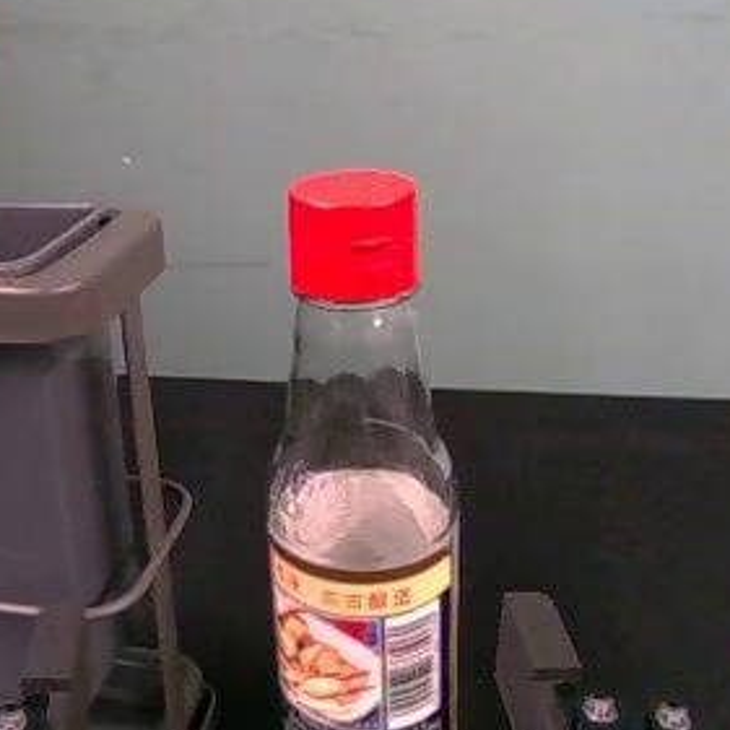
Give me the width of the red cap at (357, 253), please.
approx. 3 centimeters

